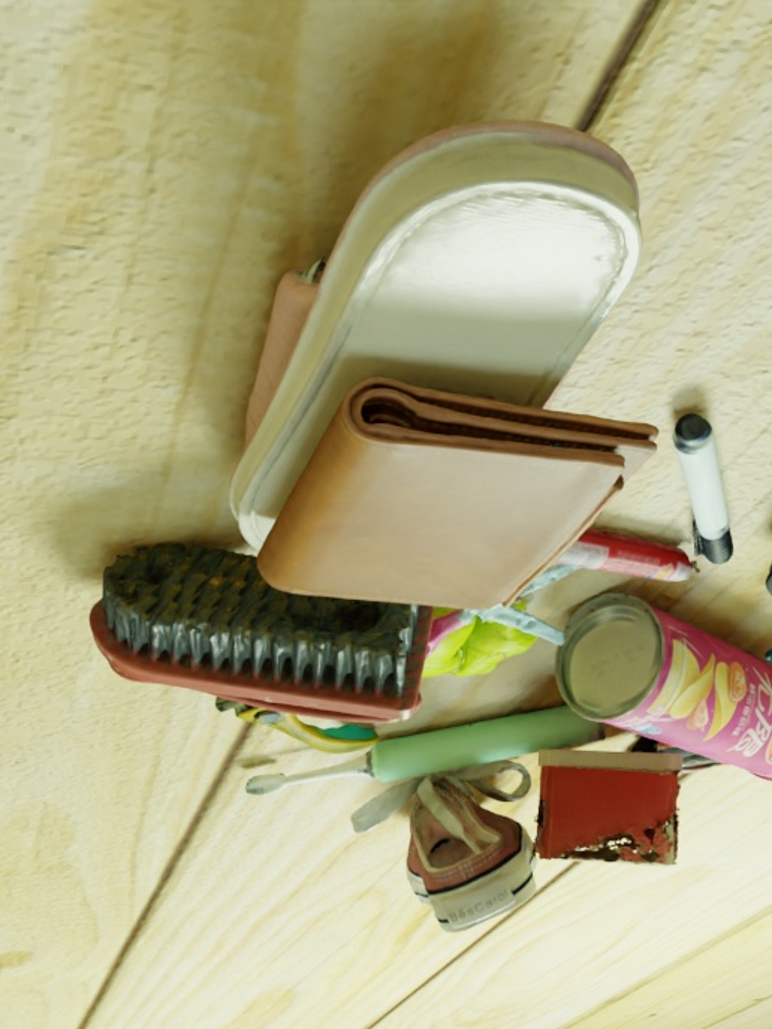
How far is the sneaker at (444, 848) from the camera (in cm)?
89.9
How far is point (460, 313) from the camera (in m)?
0.449
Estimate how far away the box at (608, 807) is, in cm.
85.2
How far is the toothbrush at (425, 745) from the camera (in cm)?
84.6
